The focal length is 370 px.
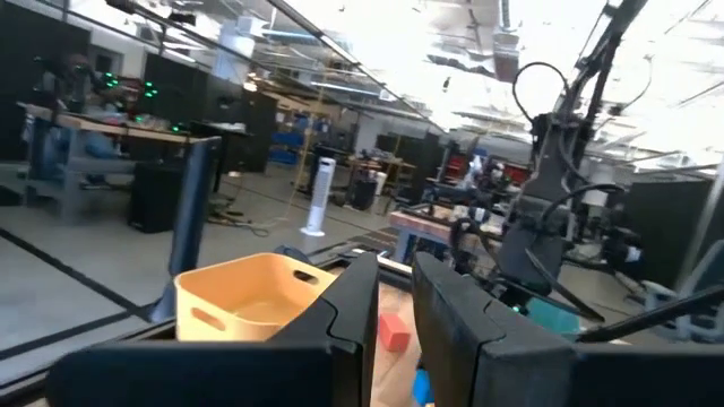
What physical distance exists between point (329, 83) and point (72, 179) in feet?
11.76

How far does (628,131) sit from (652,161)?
43.6 centimetres

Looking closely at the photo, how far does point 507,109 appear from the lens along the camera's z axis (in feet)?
16.12

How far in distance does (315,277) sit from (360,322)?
1.659 ft

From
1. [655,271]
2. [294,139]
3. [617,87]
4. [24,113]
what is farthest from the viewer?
[294,139]

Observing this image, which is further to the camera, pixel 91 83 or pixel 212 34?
pixel 212 34

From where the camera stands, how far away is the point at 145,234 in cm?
306.4

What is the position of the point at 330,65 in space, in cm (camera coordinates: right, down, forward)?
(-49.8, -211.7, 546.7)

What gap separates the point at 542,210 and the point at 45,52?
14.229ft

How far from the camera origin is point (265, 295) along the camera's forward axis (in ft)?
1.86

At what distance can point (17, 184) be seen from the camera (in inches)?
124.20

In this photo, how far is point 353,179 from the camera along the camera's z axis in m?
5.73

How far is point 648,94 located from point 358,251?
4.69 meters

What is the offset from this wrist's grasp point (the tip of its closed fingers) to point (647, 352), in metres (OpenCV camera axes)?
(0.018, -0.005, -0.074)

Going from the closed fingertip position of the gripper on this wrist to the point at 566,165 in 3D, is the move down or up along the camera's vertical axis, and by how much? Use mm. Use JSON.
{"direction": "up", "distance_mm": 74}

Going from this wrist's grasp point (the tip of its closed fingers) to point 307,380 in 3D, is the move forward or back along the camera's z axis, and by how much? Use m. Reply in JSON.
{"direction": "back", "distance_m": 0.074}

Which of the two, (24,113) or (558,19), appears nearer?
(24,113)

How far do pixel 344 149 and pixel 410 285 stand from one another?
16.398 ft

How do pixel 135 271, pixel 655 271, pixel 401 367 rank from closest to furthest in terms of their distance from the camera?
pixel 401 367 → pixel 135 271 → pixel 655 271

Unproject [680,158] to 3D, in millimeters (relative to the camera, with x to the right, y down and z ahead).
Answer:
(3610, -546, 4141)

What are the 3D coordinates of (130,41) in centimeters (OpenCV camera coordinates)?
(-246.2, -174.4, 382.5)

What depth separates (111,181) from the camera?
343.7 cm

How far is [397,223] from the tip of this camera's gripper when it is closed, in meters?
1.78

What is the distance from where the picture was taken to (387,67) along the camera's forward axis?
5315mm

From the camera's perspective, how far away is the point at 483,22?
168.95 inches

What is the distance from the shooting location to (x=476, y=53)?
15.728 ft

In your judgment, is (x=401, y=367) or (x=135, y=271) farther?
(x=135, y=271)
